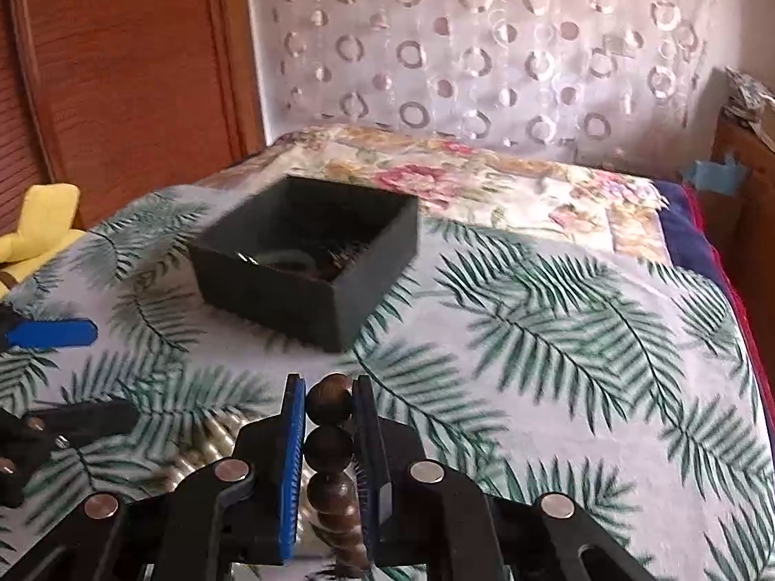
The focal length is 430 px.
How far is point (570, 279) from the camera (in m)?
0.302
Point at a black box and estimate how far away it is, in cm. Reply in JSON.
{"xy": [294, 213], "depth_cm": 37.8}
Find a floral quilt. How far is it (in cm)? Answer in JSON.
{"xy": [542, 365], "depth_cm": 23.9}
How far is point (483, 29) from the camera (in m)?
1.624
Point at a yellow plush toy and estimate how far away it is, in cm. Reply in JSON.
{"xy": [3, 263], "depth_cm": 58.7}
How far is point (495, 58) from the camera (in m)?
1.685
